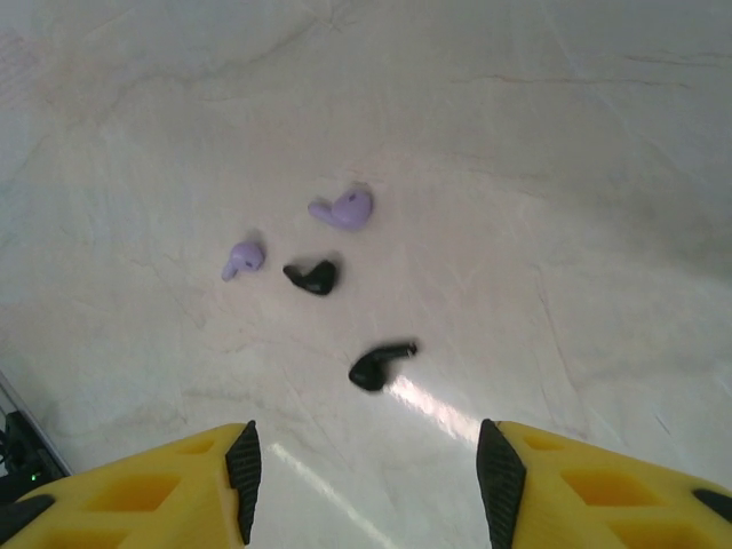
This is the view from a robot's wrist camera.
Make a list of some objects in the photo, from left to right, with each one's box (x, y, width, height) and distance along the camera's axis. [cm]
- purple earbud: [222, 241, 42, 40]; 22.7 cm
- black earbud: [283, 260, 54, 36]; 19.8 cm
- purple earbud: [309, 189, 64, 42]; 18.6 cm
- black earbud: [349, 341, 68, 51]; 18.8 cm

